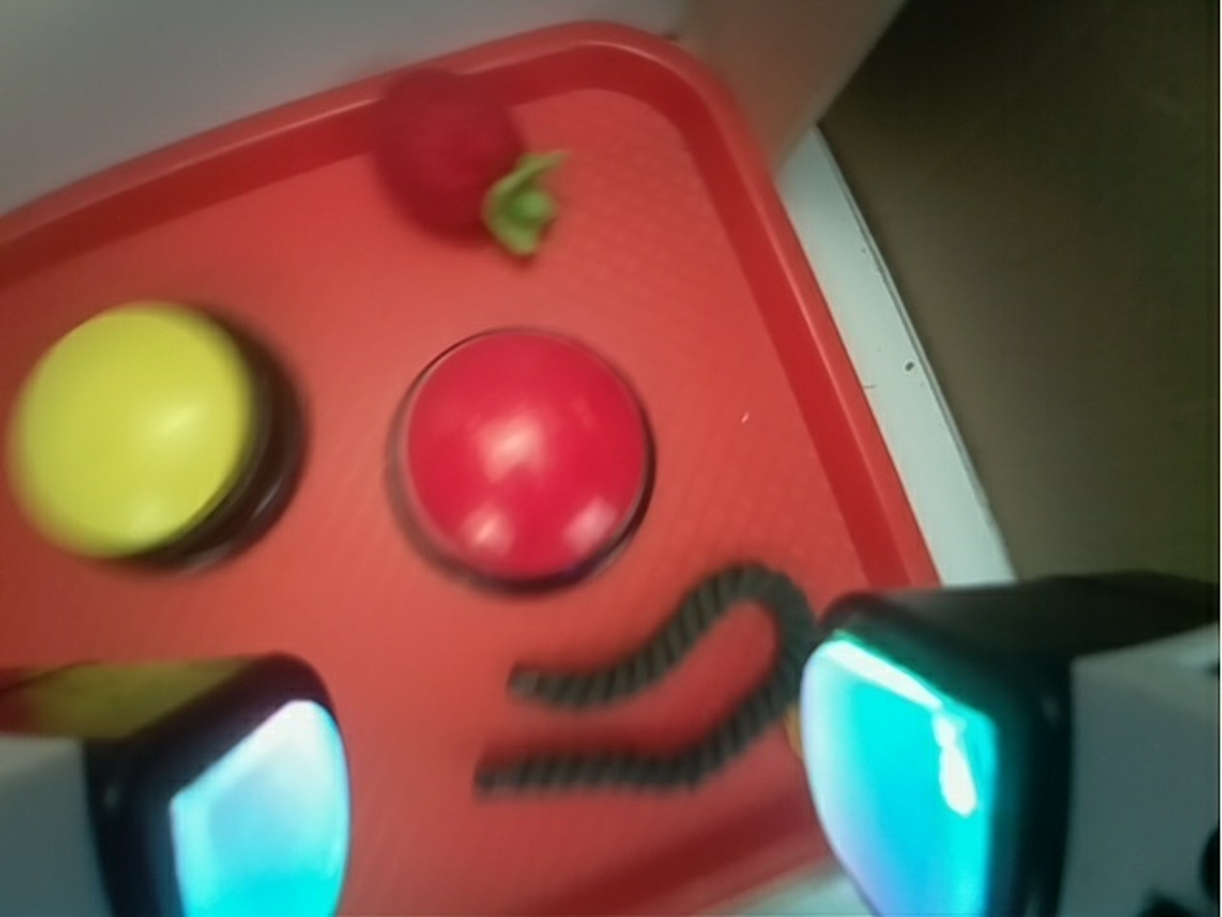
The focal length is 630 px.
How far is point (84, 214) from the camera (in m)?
0.197
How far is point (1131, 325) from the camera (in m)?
0.155
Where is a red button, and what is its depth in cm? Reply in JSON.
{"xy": [524, 449], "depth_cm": 17.5}
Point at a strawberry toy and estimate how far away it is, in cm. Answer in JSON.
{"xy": [451, 157], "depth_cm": 18.5}
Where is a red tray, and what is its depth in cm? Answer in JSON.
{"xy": [260, 220], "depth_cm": 21.4}
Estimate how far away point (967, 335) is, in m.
0.210
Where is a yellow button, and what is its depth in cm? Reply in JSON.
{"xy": [134, 419], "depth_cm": 17.1}
